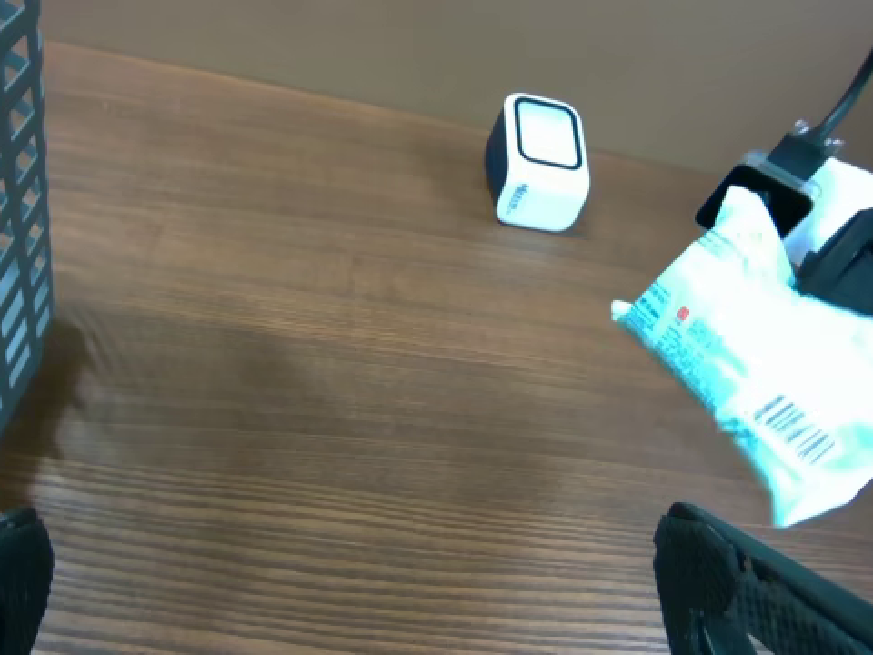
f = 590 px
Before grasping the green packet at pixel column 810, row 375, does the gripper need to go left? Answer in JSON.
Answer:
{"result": false}
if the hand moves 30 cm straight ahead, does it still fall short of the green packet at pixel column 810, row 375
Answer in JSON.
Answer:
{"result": false}
